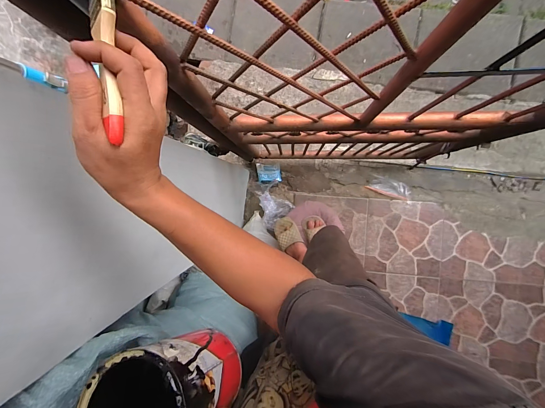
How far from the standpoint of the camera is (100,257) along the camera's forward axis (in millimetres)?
389

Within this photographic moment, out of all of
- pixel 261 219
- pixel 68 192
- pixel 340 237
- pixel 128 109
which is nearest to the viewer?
pixel 128 109

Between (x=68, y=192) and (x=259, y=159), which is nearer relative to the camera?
(x=68, y=192)

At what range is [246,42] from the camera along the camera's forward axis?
184.2cm

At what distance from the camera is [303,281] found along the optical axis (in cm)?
30.2

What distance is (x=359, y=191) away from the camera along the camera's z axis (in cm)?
148.1

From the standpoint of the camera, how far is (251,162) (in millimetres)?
1554

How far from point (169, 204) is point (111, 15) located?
0.533 feet

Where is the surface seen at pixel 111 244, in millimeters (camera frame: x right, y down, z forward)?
(-247, 62, 405)

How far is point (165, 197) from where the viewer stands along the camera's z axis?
0.830ft

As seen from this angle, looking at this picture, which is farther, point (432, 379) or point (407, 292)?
point (407, 292)

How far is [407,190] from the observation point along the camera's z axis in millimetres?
1467

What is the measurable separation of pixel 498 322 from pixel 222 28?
2.535 meters

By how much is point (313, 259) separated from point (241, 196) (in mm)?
746

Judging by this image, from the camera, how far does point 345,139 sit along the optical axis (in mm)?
952

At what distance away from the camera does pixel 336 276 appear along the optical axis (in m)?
0.601

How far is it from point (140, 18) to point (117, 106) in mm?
181

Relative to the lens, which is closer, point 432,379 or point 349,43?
point 432,379

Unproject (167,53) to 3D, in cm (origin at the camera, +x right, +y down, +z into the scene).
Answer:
(-15.0, -21.6, 37.8)

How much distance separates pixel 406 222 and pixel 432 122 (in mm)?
846

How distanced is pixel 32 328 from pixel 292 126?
0.674 metres

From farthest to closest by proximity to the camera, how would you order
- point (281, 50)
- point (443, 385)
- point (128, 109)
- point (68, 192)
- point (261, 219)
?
point (281, 50) > point (261, 219) > point (68, 192) > point (128, 109) > point (443, 385)

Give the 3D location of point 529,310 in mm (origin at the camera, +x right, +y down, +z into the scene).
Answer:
(1520, 632, 1558)
